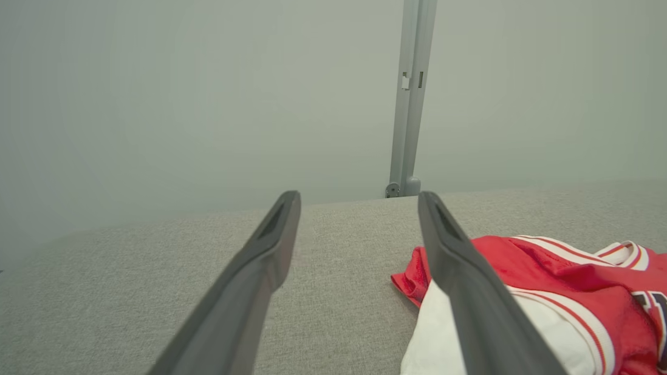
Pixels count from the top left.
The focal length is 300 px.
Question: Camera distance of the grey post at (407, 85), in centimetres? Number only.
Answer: 63.2

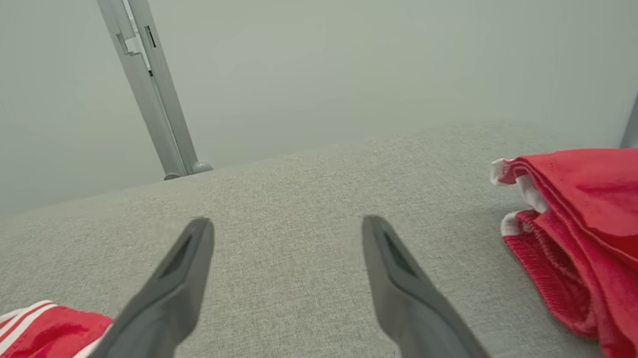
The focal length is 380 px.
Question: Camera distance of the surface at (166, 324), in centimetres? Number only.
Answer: 7.2

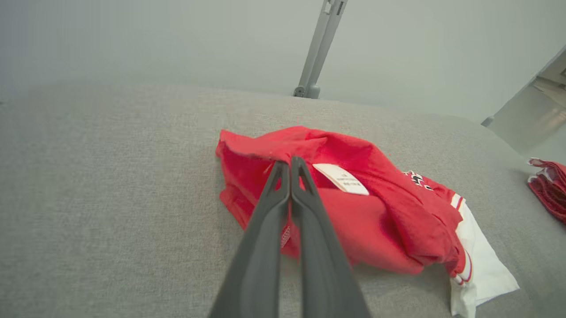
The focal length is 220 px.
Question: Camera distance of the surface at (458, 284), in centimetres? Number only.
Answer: 20.7

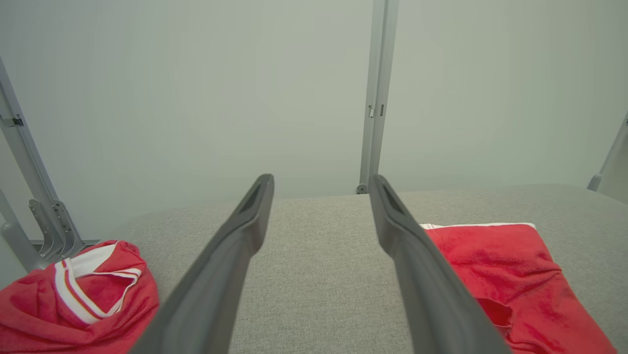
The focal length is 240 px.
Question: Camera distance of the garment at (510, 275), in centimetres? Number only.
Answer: 23.1

